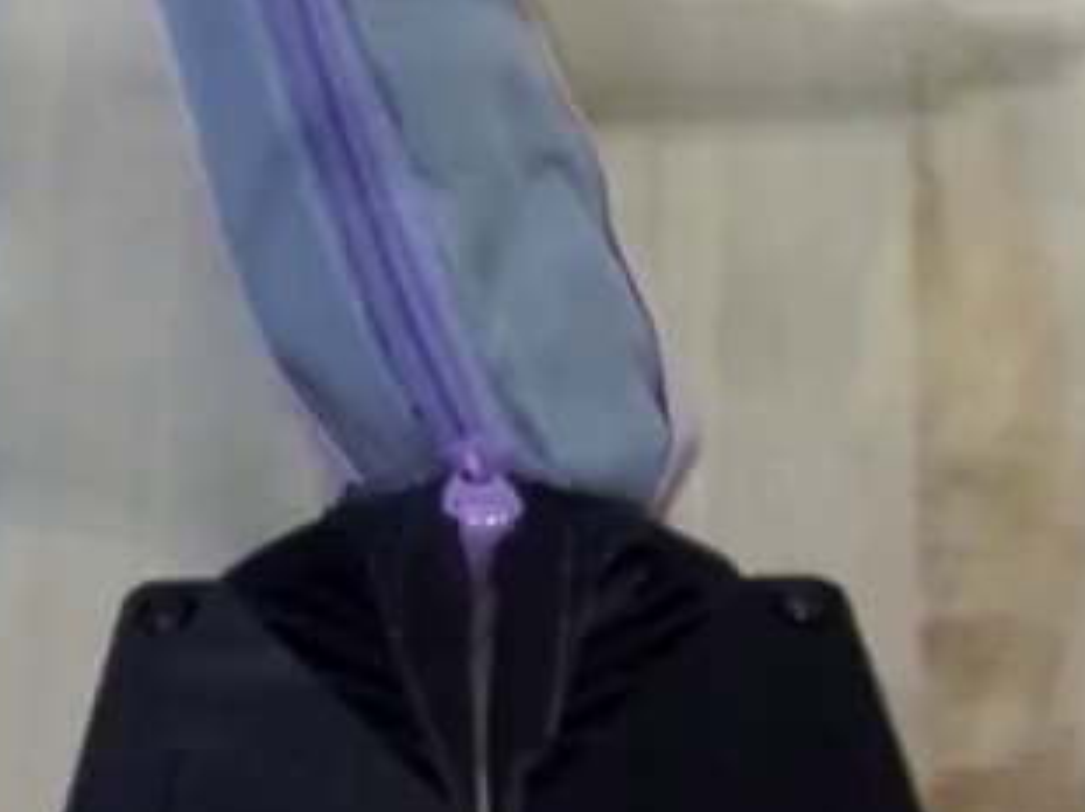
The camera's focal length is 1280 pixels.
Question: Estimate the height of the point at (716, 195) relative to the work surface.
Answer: 0 millimeters

